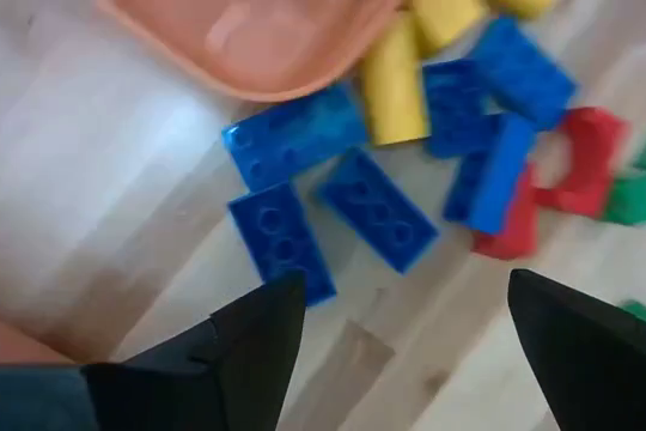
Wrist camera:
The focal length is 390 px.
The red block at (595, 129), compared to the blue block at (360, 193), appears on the right side in the image.
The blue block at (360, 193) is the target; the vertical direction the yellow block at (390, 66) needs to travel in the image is down.
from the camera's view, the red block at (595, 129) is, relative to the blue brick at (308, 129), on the right.
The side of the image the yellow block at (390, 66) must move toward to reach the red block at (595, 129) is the right.
